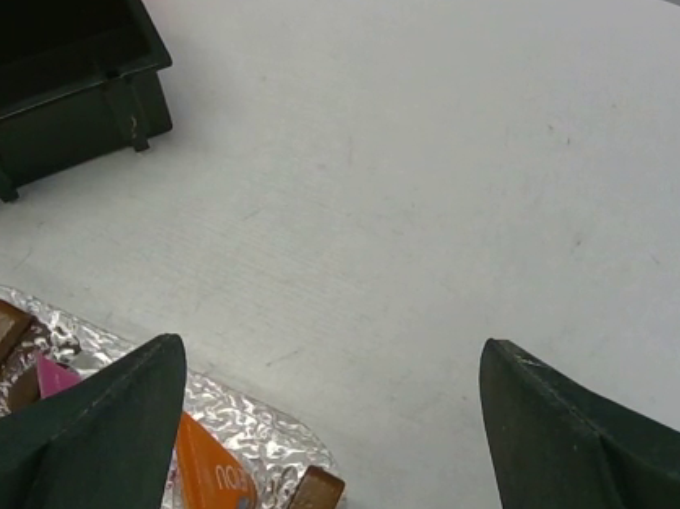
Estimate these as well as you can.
distance camera to the spot at column 451, row 308: 0.407 m
the spot at column 511, row 332 depth value: 0.403 m
the spot at column 477, row 417 vs the spot at column 137, row 428 nearer: the spot at column 137, row 428
the spot at column 137, row 428 → the spot at column 451, row 308 length: 0.312 m
direct distance the spot at column 233, row 433–the spot at column 477, row 417: 0.144 m
distance between the spot at column 495, row 490 and the spot at column 511, row 332: 0.097 m
